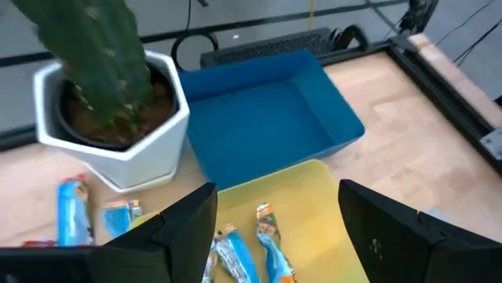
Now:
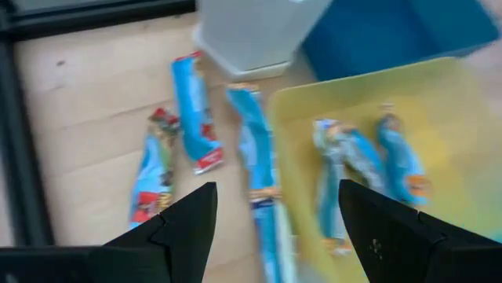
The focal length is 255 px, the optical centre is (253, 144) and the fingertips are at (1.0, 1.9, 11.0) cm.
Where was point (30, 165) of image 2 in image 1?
out of view
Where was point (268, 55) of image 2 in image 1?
[149, 170]
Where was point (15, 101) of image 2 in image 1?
out of view
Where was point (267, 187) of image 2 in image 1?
out of view
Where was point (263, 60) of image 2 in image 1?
[145, 175]
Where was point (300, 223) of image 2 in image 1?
out of view
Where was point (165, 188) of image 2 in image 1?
out of view
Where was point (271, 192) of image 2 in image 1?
out of view
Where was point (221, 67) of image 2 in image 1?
[109, 183]
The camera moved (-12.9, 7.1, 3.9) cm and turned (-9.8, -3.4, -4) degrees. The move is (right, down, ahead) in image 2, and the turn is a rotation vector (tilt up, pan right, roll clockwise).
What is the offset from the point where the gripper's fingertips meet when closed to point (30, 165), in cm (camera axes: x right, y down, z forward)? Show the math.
In image 1: out of view, so can't triangulate
Depth ~ 22.1 cm
Right of the camera ~ -19.6 cm
Down from the camera ~ 1.9 cm
From the fingertips = (right, down, depth) - fingertips = (-19.6, 1.9, 22.1) - (1.0, 1.9, 11.0) = (-20.6, 0.0, 11.1) cm
Between the fingers? no
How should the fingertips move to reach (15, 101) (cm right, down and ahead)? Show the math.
In image 1: out of view, so can't triangulate
Depth ~ 23.3 cm
Right of the camera ~ -22.1 cm
Down from the camera ~ -4.0 cm
From the fingertips = (right, down, depth) - fingertips = (-22.1, -4.0, 23.3) - (1.0, 1.9, 11.0) = (-23.1, -5.9, 12.3) cm
Between the fingers? no
